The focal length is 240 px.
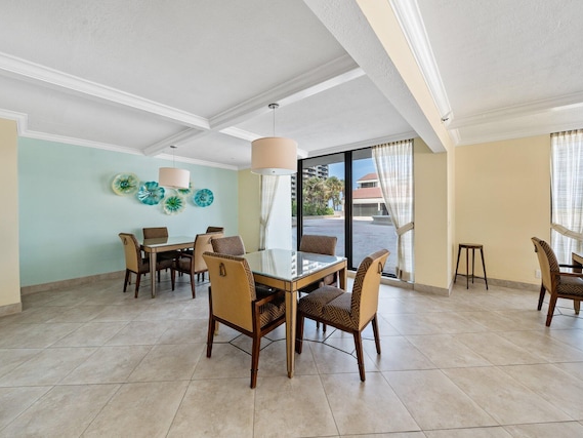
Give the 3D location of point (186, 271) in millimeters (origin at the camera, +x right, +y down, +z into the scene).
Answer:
(-1616, 796, 3573)

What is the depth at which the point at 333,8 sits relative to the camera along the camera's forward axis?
3.62ft

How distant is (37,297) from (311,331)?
3.90 meters

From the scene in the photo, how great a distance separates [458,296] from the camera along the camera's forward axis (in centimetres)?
357

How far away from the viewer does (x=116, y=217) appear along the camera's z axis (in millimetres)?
4228

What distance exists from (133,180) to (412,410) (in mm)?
5098

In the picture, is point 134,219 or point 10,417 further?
point 134,219

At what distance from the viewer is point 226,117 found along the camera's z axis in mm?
2804

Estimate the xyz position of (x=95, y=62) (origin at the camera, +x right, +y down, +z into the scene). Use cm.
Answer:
(-159, -126, 184)

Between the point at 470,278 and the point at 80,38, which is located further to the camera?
the point at 470,278

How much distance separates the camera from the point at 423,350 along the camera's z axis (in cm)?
224

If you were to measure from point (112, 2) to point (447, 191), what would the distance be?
4035mm

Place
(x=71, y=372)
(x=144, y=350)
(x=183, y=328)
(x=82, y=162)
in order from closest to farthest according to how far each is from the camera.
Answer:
(x=71, y=372) → (x=144, y=350) → (x=183, y=328) → (x=82, y=162)

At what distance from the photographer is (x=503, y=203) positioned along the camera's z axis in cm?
394

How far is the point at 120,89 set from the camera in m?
2.27

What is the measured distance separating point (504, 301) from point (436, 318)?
4.15ft

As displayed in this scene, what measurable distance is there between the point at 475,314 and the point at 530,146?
265cm

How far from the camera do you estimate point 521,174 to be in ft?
12.5

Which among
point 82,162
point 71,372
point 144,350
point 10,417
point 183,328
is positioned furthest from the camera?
point 82,162

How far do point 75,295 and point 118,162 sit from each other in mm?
2348

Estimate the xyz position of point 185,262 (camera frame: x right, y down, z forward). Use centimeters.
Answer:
(-165, 66, 361)

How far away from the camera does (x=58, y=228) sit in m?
3.63

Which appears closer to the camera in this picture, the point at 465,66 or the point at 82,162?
the point at 465,66
